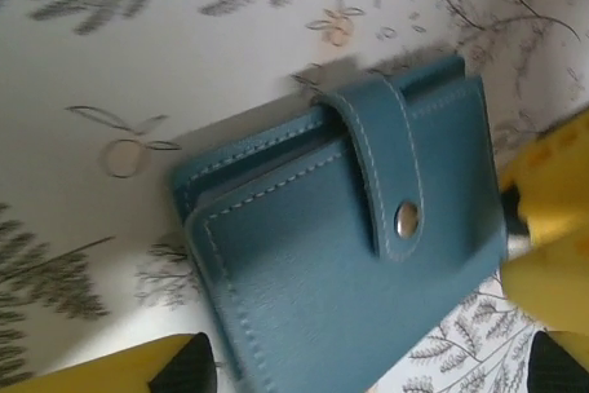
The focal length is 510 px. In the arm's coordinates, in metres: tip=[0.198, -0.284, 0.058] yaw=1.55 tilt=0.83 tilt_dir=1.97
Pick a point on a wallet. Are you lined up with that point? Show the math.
Wallet: pixel (345, 248)
Going straight down, the gripper lands at: (278, 310)
Offset right in the picture: about 0.020 m
Offset up in the picture: about 0.010 m
Picture right, in the arm's axes = (cos(yaw), sin(yaw)) = (cos(1.55), sin(1.55)) = (0.021, 1.000)
Picture up, in the arm's axes = (-sin(yaw), cos(yaw)) = (-1.000, 0.021)
Move = offset right * picture right + offset up * picture up = 0.020 * (0.021, 1.000) + 0.010 * (-1.000, 0.021) = (-0.010, 0.020) m
Goal = tip + move = (0.198, -0.284) + (-0.010, 0.020) = (0.188, -0.264) m
Length of the move = sqrt((-0.010)^2 + 0.020^2) = 0.022 m
Lined up (within 0.02 m)? 0.022 >= 0.02, so no
